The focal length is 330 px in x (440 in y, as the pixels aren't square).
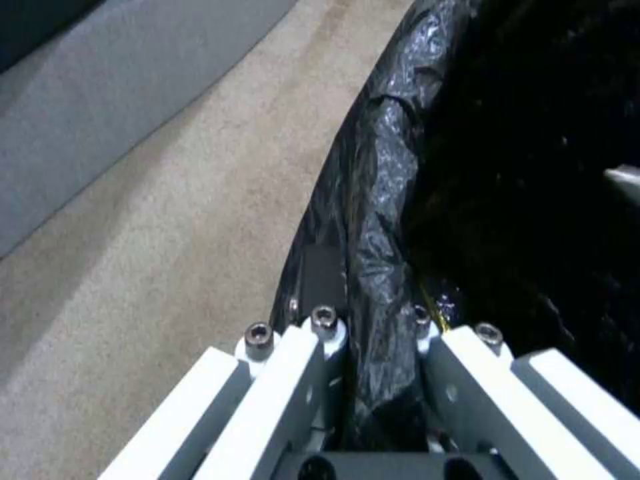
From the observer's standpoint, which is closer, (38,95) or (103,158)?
(38,95)

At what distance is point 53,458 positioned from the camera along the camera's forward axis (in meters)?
0.354

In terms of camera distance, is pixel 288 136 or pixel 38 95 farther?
pixel 288 136

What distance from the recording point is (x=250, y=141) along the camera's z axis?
1.973 feet

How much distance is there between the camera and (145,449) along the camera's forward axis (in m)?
0.062

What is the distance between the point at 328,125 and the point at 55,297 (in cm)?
48.9

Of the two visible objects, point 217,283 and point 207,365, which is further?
point 217,283

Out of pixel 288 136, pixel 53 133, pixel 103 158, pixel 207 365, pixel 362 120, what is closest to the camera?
pixel 207 365

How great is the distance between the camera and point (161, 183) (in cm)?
53.4

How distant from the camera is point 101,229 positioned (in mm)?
485

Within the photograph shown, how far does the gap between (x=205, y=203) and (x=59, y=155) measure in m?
0.198

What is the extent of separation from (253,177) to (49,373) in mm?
342

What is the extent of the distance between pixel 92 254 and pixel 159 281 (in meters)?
0.105

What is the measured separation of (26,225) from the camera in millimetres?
449

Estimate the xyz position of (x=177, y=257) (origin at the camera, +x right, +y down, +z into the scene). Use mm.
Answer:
(-208, 20, 479)

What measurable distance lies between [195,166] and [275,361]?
0.531 m

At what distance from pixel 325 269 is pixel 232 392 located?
4.6 cm

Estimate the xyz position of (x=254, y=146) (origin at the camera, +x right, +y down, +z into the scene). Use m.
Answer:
(-0.118, -0.128, 0.596)

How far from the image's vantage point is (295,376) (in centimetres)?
7.8

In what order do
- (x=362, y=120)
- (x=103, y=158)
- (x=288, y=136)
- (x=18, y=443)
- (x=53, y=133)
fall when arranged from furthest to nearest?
(x=288, y=136), (x=103, y=158), (x=53, y=133), (x=18, y=443), (x=362, y=120)

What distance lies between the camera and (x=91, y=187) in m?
0.513

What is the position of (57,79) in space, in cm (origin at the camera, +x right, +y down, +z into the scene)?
(-32.7, -15.0, 40.3)

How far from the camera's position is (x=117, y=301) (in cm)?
43.9
